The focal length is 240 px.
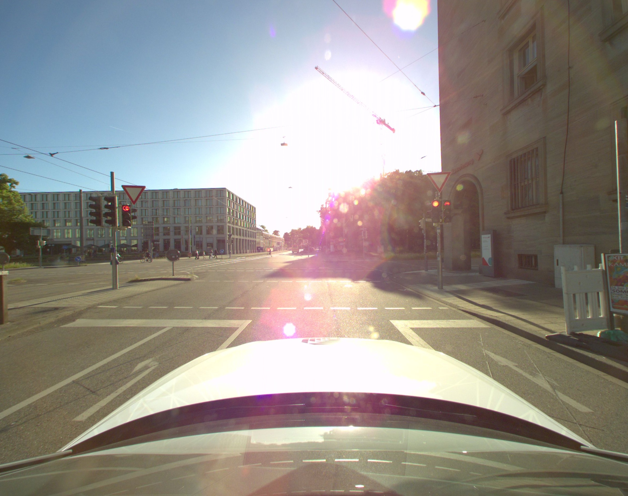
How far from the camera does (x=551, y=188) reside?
7.54 m

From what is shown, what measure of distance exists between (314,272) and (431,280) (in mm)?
7301

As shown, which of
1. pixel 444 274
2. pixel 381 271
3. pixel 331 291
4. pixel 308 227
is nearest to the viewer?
pixel 331 291

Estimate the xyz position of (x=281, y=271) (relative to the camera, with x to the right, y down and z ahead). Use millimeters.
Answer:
(-2244, 1575, 16308)

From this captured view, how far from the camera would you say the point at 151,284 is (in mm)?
10221

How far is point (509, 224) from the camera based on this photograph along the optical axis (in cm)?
929

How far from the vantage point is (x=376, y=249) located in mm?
48460

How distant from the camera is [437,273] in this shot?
12.6 m

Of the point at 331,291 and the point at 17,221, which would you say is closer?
the point at 331,291

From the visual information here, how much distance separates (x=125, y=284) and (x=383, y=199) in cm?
3765

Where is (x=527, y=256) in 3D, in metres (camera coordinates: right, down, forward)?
(7.77, 0.32, 8.58)

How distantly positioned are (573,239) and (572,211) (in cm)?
82

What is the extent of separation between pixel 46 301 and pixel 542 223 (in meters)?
15.8

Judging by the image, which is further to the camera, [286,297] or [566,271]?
[286,297]

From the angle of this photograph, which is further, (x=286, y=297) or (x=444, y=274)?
(x=444, y=274)

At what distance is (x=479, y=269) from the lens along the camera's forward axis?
10962 mm

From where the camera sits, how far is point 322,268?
17.8 metres

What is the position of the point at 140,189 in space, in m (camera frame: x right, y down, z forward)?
(-6.69, -2.22, 9.31)

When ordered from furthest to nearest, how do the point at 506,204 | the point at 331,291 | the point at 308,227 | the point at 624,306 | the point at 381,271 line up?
1. the point at 308,227
2. the point at 381,271
3. the point at 506,204
4. the point at 331,291
5. the point at 624,306

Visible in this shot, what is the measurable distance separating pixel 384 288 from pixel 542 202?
5.89 meters

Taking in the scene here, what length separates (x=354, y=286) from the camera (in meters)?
9.61

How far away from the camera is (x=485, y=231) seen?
10040 millimetres

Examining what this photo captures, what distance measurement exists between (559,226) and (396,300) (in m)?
5.60
